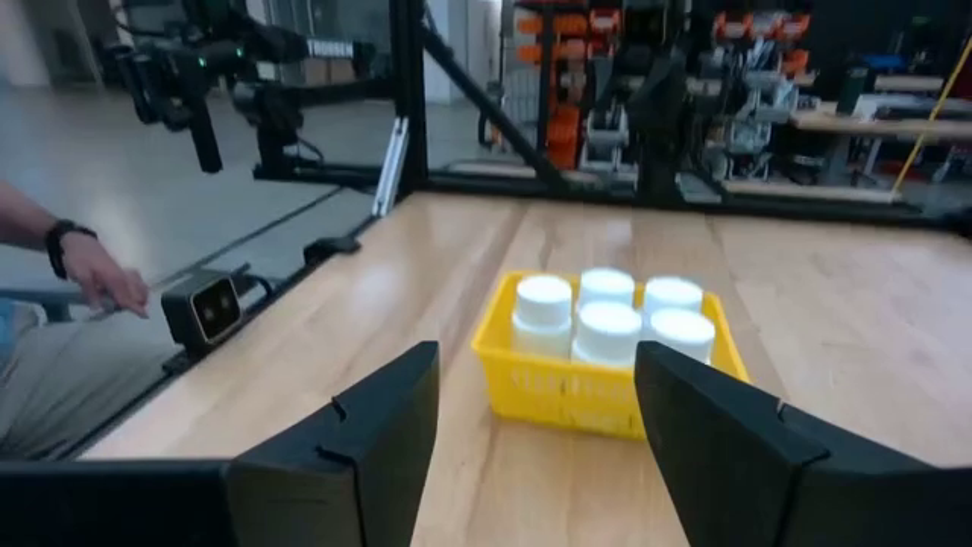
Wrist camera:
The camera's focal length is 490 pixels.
[request] Edge to edge, how wide is the round white cap near (544, 294)?
[reply] About 35 millimetres.
[request] What distance is the yellow basket near (555, 392) from the camera at?
[reply] About 293 millimetres.
